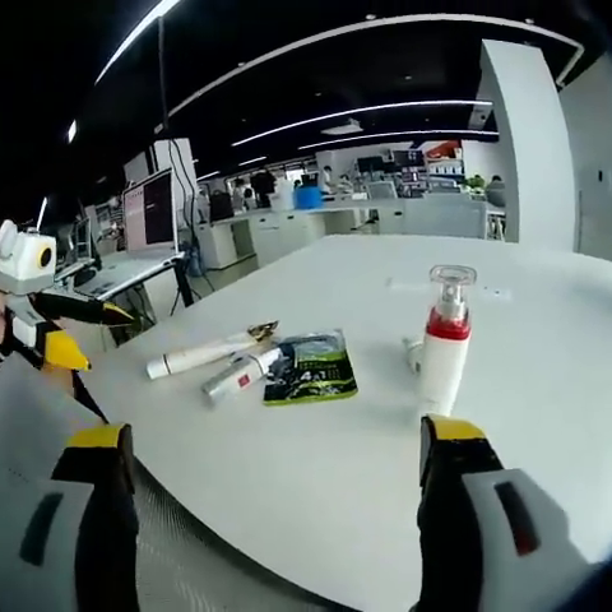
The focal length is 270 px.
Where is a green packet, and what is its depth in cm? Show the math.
Position in the image: (313, 370)
Edge pixels: (269, 373), (349, 363)
Size in pixels = √((349 - 269)² + (373 - 363)²) = 81 px
Actual size ≈ 11.0 cm
Depth = focal length · actual size / size in pixels = 270 · 11.0 / 81 = 36.7 cm
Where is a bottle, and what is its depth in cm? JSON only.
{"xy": [446, 341], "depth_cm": 17.2}
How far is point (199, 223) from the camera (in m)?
3.742
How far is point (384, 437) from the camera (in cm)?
23.0
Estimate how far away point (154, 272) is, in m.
0.601
